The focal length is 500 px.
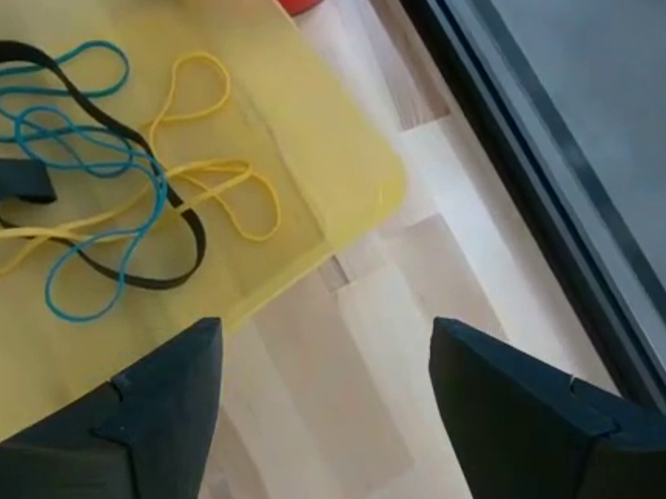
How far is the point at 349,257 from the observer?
0.905 ft

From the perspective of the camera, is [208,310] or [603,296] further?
[603,296]

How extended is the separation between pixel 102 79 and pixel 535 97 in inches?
65.08

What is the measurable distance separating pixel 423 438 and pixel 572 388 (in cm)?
20.0

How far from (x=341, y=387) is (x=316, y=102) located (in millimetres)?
162

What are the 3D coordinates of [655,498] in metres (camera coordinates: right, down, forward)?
(0.034, 0.026, 0.054)

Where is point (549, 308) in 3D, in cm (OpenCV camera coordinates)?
(13.0, 3.6, 31.3)

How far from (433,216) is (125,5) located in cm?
21.2

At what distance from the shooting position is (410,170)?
30.6 cm

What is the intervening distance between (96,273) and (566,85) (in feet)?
5.971

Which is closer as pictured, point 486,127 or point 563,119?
point 486,127

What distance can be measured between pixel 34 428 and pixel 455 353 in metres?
0.073

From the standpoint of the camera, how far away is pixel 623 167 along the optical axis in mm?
1704

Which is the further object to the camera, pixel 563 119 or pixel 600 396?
pixel 563 119

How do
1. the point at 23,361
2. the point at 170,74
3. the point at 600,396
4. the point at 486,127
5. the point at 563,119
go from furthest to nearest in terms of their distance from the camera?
1. the point at 563,119
2. the point at 486,127
3. the point at 170,74
4. the point at 23,361
5. the point at 600,396

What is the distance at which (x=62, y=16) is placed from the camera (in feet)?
0.842

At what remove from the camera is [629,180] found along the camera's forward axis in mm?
1696

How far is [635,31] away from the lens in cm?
191.3

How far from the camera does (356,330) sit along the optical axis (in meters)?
0.266

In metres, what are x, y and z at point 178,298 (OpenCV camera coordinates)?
(-0.075, 0.023, 0.236)

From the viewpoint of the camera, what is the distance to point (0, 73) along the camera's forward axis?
23.2 cm

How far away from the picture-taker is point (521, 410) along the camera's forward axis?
0.254 feet

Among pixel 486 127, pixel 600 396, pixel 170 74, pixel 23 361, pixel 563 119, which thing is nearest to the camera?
pixel 600 396
